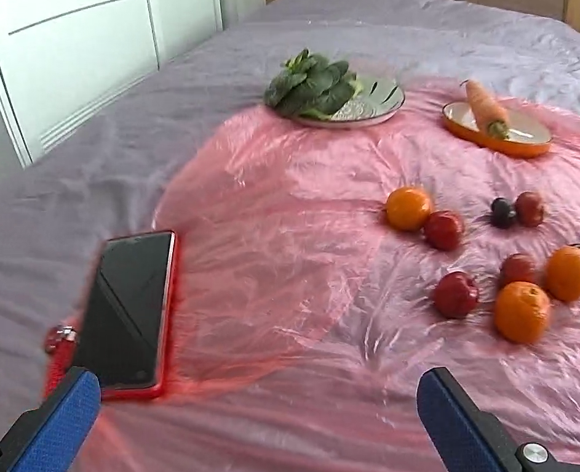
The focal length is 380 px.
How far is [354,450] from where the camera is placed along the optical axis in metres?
0.175

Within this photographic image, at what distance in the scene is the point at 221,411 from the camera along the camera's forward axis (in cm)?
19.9

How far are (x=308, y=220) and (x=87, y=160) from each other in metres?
0.316

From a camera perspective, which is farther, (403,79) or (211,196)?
(403,79)

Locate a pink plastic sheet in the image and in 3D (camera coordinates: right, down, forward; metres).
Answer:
(284,227), at (-0.004, -0.007, 0.311)

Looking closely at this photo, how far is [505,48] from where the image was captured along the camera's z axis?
95.0 centimetres

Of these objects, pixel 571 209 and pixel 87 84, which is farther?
pixel 87 84

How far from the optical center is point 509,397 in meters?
0.187

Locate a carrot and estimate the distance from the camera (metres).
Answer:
(484,103), 0.458 metres

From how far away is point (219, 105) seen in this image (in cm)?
54.0

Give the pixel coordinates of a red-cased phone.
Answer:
[129,307]

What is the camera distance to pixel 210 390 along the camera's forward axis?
0.695 feet

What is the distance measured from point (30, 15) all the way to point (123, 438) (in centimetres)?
100.8

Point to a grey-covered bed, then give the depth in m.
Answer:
(376, 24), 1.081 m

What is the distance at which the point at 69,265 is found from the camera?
30.1 centimetres

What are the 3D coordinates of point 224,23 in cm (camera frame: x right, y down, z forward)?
(-32.0, -113.9, 177.7)

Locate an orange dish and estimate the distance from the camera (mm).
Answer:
[524, 148], 415 mm

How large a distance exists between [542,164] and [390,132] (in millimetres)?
206

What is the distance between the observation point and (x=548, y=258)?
27.7 centimetres

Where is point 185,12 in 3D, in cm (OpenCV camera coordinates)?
(-43.0, -98.7, 140.6)

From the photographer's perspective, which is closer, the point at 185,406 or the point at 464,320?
the point at 185,406
